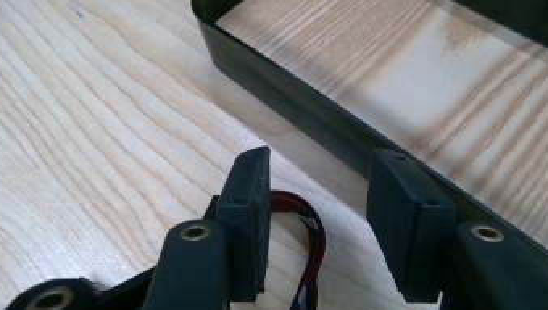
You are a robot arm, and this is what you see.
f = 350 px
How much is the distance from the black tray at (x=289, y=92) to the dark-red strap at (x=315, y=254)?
58 mm
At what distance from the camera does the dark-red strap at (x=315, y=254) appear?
120 mm
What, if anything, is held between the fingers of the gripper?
Nothing appears to be gripped.
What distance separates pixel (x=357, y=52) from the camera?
152 mm
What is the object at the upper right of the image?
A dark, straight-sided tray or frame
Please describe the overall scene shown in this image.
The image shows a pale surface with a visible wood grain, viewed from above at an angle. Two dark gripper fingers extend from the bottom edge, with a thin, dark reddish strip curving between them. A dark, thin-walled rectangular object extends across the upper right, and wood grain is also visible inside its border.
